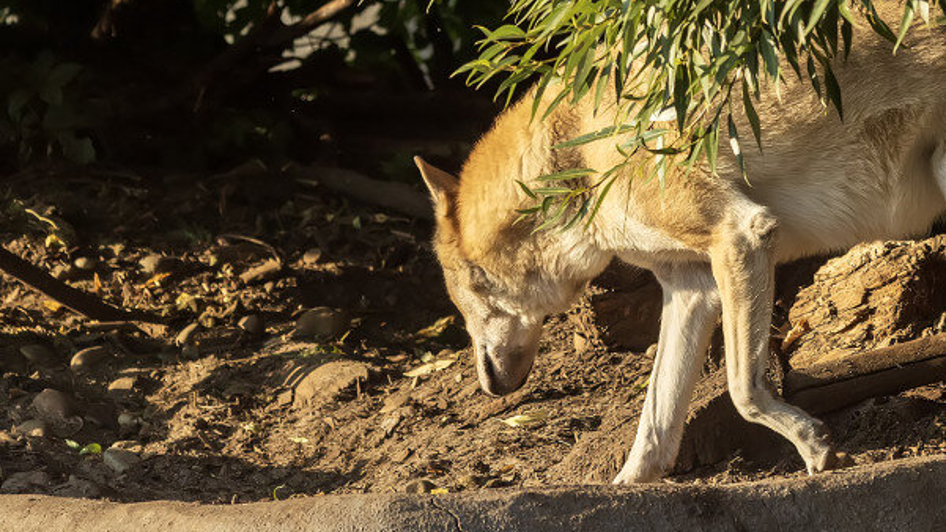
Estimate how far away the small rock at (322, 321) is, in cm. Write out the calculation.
Opposite edges: (296, 320), (349, 326)
Physical size ≈ 26.2 cm
Size in pixels = √((349 − 296)² + (326 − 320)²) = 53 px
Focal length ≈ 3000 px
Distance from the camera = focal length × physical size ÷ size in pixels = 3000 × 26.2 ÷ 53 = 1483.0 cm
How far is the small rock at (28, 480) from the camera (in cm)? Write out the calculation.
Opposite edges: (0, 486), (51, 482)
Physical size ≈ 19.4 cm
Size in pixels = √((51 − 0)² + (486 − 482)²) = 51 px
Distance from the camera = focal length × physical size ÷ size in pixels = 3000 × 19.4 ÷ 51 = 1141.2 cm
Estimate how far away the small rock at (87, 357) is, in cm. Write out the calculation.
Opposite edges: (69, 362), (111, 354)
Physical size ≈ 20.4 cm
Size in pixels = √((111 − 69)² + (362 − 354)²) = 43 px
Distance from the camera = focal length × physical size ÷ size in pixels = 3000 × 20.4 ÷ 43 = 1423.3 cm
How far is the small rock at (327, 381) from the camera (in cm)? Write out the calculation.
Opposite edges: (293, 401), (369, 365)
Physical size ≈ 38.6 cm
Size in pixels = √((369 − 293)² + (401 − 365)²) = 84 px
Distance from the camera = focal length × physical size ÷ size in pixels = 3000 × 38.6 ÷ 84 = 1378.6 cm
